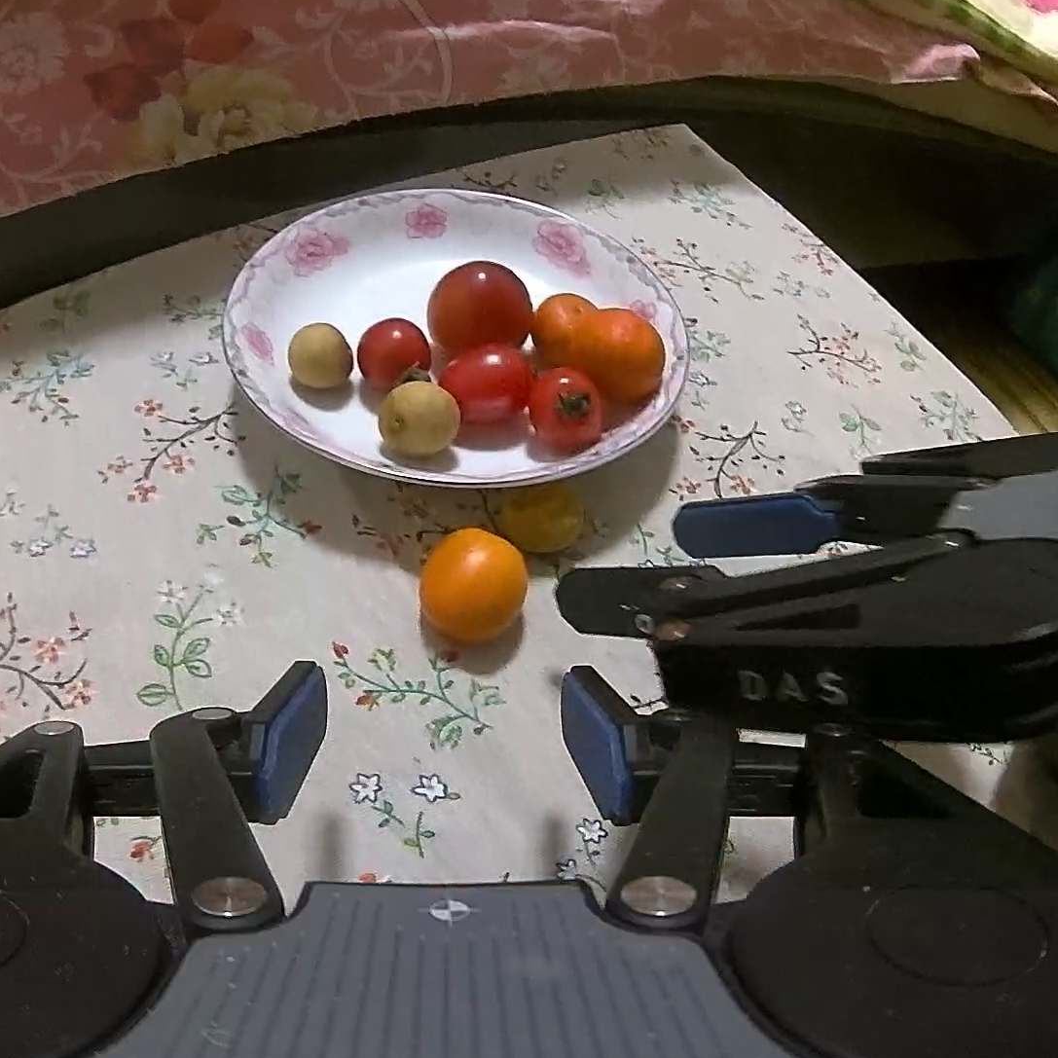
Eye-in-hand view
Q: Rotate the picture 90 degrees anticlockwise: which edge, top or bottom, is the tan round fruit at (317, 353) now closer to?
A: Bottom
Q: Would the tan round fruit at (317, 353) have to move rightward in the picture to reach its centre?
A: Yes
Q: Taking image rows numbered from the top, is the row of the tan round fruit at (317, 353) minus the row of the orange at (475, 573) negative or positive?
A: Negative
Q: Scrolling through this picture from its lower end, which of the orange at (475, 573) or the tan round fruit at (317, 353) do you come across first?
A: The orange
